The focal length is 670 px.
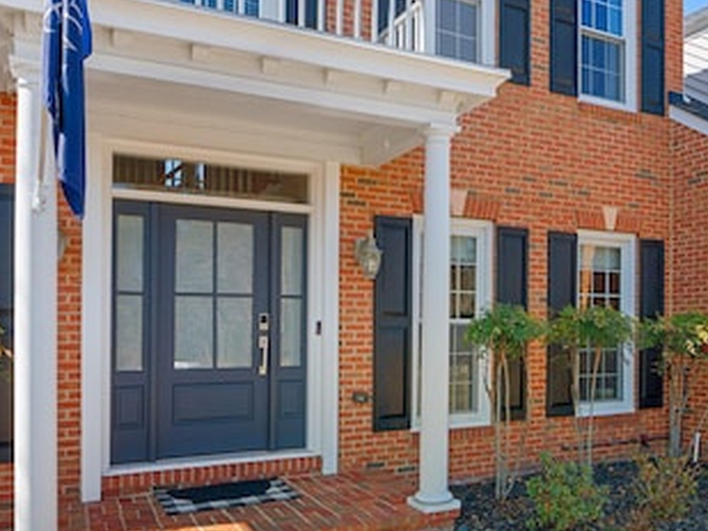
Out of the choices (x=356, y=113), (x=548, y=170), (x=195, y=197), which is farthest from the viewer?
(x=548, y=170)

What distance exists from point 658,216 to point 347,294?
14.0 ft

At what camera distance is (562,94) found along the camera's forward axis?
24.4ft

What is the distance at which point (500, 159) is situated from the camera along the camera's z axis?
23.0 feet

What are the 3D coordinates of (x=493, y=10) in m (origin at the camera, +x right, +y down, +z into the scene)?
(1.50, -2.66, 7.16)

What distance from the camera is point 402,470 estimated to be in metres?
6.30

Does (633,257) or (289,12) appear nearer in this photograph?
(289,12)

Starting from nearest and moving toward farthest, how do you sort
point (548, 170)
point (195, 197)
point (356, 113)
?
point (356, 113), point (195, 197), point (548, 170)

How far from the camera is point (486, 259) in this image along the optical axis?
6952 millimetres

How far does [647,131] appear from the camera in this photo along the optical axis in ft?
26.1

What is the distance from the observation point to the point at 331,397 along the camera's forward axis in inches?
239

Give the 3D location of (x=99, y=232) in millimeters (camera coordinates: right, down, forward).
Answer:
(-1927, -234, 5484)

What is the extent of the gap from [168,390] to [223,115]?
7.57 feet

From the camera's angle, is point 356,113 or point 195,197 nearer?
point 356,113

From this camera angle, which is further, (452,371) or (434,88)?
(452,371)

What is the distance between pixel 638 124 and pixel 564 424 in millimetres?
3719

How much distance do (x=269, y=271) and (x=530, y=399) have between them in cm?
305

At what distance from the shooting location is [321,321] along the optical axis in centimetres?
615

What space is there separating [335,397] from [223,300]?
1.31 meters

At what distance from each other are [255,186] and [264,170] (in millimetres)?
166

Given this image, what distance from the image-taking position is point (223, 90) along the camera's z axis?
15.3ft

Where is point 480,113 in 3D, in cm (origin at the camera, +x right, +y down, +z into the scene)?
(133, -156, 696)

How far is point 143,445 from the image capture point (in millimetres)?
5670
